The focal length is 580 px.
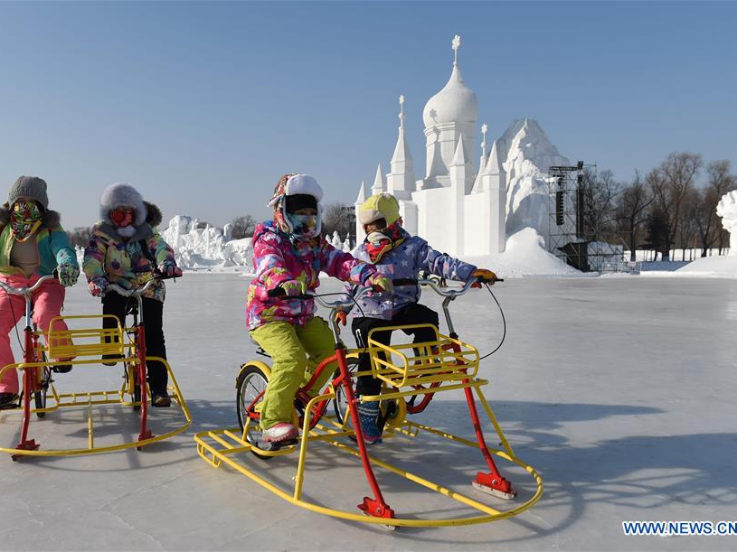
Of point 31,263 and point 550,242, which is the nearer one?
point 31,263

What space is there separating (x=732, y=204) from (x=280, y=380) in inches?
1746

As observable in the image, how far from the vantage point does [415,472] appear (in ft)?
11.3

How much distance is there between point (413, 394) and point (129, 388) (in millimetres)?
2792

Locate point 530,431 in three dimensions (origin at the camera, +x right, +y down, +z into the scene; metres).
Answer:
(1.21, 1.17, 4.33)

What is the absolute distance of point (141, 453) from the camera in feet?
12.3

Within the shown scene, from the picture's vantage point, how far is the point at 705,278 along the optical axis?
3186cm

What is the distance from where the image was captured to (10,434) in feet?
13.9

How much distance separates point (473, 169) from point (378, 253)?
43183 millimetres

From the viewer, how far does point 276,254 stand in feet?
11.3

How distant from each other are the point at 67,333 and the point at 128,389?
97 centimetres

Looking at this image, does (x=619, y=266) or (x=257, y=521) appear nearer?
(x=257, y=521)

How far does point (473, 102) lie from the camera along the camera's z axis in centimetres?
4679

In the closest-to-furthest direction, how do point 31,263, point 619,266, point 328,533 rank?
1. point 328,533
2. point 31,263
3. point 619,266

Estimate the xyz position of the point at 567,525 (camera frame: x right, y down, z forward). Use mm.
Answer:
(953, 1196, 2774)

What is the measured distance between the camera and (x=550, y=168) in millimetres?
44699

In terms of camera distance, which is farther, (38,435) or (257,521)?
(38,435)

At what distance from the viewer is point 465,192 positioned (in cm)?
4461

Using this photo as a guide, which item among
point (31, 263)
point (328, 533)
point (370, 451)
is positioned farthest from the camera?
point (31, 263)

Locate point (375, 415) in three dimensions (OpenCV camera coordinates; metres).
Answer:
(0.05, 0.87, 3.60)

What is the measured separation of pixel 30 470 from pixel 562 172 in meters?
45.6

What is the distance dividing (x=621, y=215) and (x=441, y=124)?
24.3 metres

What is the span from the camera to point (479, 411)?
16.0 feet
